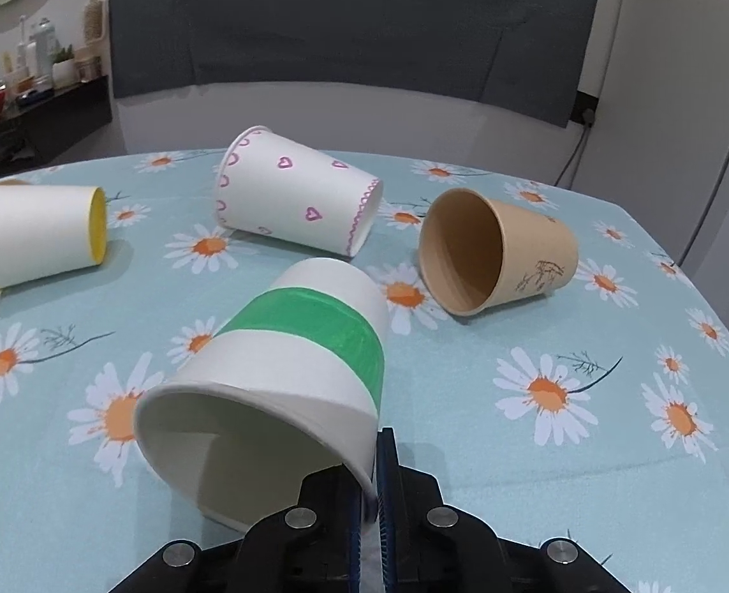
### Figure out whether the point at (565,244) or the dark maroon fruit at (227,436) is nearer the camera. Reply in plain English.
This photo doesn't show any dark maroon fruit.

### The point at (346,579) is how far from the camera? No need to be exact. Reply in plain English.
Around 6 cm.

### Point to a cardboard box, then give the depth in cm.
The camera can't see the cardboard box from here.

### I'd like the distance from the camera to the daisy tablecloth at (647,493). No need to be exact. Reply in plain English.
Roughly 14 cm.

